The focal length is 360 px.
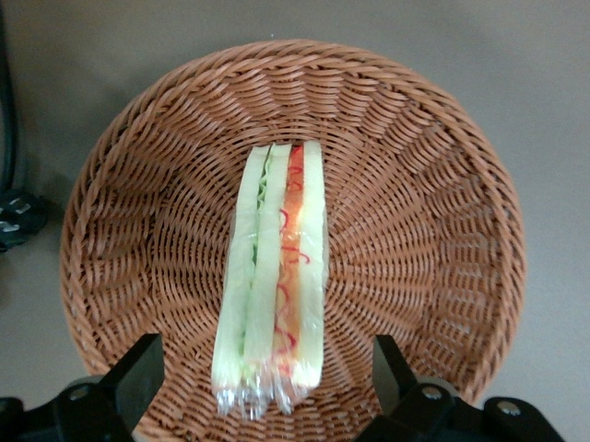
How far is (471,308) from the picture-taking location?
0.810 ft

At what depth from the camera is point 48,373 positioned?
289mm

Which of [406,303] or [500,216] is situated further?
[406,303]

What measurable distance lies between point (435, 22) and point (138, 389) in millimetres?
288

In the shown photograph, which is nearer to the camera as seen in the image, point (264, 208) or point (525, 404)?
point (525, 404)

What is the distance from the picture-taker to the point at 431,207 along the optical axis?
0.848 ft

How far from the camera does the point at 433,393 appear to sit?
0.10 m

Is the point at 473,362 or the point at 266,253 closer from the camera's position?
the point at 266,253

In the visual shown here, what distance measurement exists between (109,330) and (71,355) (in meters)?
0.08

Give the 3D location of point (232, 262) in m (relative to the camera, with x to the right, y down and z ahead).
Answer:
(-0.034, 0.019, 0.187)

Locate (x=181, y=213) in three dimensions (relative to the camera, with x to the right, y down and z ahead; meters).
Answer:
(-0.085, -0.009, 0.259)

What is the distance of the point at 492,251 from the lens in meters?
0.23

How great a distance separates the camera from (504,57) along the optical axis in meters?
0.26

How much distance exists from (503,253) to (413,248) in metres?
0.06

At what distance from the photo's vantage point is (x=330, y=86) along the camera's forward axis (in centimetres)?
22.3

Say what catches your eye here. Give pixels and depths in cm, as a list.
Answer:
- basket [424, 230]: 26.3 cm
- sandwich [275, 276]: 17.9 cm

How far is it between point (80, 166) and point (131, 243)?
7.3 cm

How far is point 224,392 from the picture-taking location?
15.7cm
